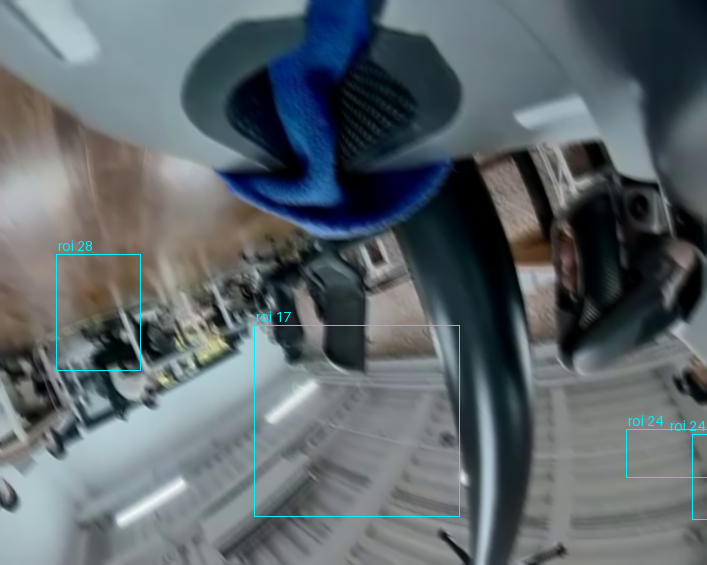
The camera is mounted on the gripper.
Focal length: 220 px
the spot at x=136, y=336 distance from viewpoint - 1.92 metres
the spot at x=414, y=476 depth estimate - 2.10 metres
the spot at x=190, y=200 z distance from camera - 0.80 metres
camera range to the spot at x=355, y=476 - 2.31 metres
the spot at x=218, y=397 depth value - 3.84 metres
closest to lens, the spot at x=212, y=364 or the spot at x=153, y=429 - the spot at x=153, y=429
